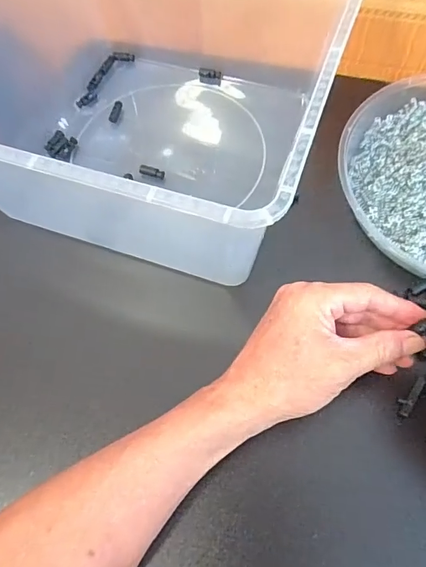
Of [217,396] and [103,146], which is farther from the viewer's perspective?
[103,146]

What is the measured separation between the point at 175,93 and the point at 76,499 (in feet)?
1.315

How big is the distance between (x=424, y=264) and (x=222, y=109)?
0.259 metres

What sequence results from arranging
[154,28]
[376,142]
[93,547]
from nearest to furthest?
[93,547] → [376,142] → [154,28]

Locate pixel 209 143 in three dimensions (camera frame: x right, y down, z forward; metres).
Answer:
(-0.004, -0.144, 0.428)

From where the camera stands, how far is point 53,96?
0.543 metres

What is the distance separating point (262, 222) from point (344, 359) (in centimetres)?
10.3

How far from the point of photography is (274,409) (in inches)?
10.02

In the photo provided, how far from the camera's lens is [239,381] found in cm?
26.5

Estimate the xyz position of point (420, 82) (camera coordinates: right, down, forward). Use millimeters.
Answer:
(203, -197, 407)

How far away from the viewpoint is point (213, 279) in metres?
0.361

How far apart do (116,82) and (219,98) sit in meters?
0.124

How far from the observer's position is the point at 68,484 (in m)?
0.249

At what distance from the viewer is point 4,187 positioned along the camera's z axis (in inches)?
14.00

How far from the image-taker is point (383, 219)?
35.9cm

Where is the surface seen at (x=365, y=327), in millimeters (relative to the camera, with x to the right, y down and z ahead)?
(106, 31, 289)

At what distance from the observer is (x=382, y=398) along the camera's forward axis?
358 mm

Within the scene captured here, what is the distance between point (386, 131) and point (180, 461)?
1.178 ft

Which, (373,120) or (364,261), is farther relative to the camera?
(373,120)

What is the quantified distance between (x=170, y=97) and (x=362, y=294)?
0.319 meters

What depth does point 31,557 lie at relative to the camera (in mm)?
224

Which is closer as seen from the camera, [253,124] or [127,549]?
[127,549]

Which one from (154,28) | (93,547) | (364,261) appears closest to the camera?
(93,547)
